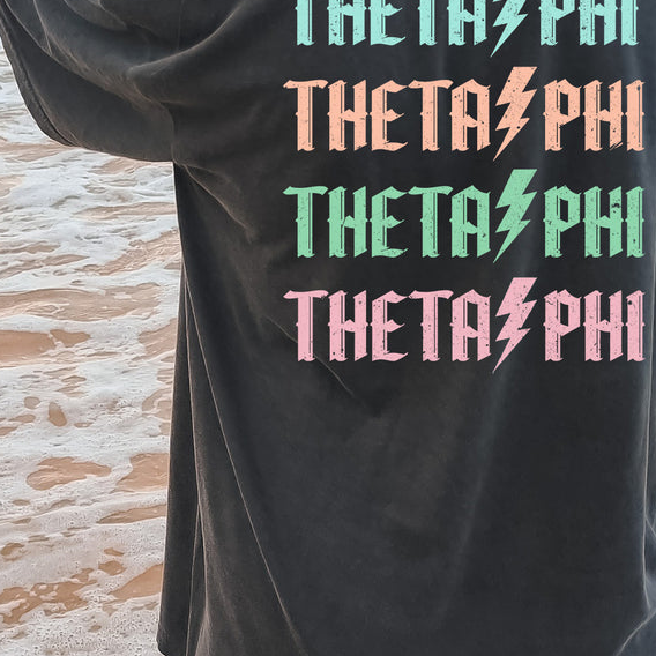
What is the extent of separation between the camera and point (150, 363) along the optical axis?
164 inches

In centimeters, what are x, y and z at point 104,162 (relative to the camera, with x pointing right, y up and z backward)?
(-109, 81, -614)

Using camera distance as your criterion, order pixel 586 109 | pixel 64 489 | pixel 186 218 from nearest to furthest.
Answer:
pixel 586 109 → pixel 186 218 → pixel 64 489

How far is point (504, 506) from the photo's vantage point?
1035mm

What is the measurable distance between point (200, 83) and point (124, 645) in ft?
7.22

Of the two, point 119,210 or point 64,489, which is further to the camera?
point 119,210

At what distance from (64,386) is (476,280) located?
315 cm

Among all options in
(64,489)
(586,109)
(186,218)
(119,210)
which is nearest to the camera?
(586,109)

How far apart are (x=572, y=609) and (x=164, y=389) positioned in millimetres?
3030

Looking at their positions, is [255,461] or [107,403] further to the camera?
[107,403]

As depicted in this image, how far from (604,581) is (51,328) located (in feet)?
11.5

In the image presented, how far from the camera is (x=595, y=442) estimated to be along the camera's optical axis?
40.6 inches

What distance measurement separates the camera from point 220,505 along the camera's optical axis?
116 cm

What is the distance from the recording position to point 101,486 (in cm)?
350

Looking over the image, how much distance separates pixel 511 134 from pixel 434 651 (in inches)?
17.2

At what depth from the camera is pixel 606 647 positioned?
3.51 ft

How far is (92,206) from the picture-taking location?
18.1 feet

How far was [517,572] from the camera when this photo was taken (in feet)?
3.43

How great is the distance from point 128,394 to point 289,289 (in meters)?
3.00

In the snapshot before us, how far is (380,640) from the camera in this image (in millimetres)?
1062

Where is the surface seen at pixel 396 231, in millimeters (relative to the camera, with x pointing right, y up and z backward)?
(55, 77, -984)

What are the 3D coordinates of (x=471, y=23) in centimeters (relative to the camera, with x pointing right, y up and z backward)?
(11, 23, -92)

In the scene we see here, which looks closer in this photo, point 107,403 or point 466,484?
point 466,484
